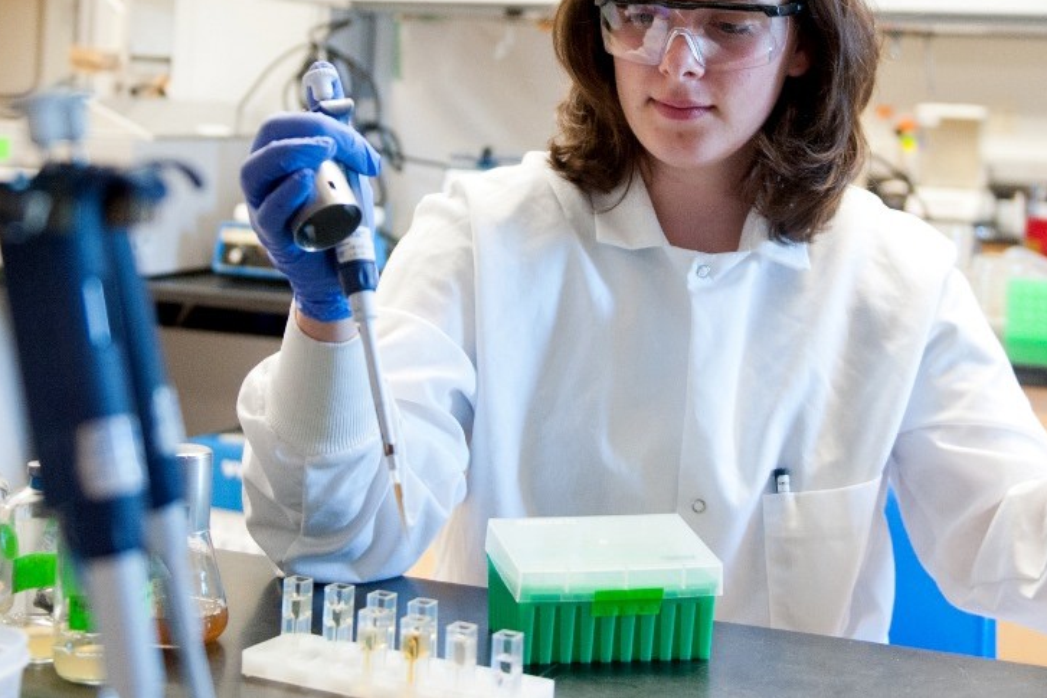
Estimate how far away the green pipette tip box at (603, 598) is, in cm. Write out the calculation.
Endpoints: (488, 591), (722, 585)
True span: about 17.1 cm
Span in pixels = sqrt((722 - 488)^2 + (591 - 585)^2) = 234 px
Focal length: about 1610 px
Depth = focal length * true span / span in pixels = 1610 * 17.1 / 234 = 117.7 cm
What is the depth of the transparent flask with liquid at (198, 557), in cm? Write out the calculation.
Endpoints: (205, 445), (205, 642)
True span: about 14.6 cm
Span in pixels = 642 - 445 = 197 px
Depth = focal length * true span / span in pixels = 1610 * 14.6 / 197 = 119.3 cm
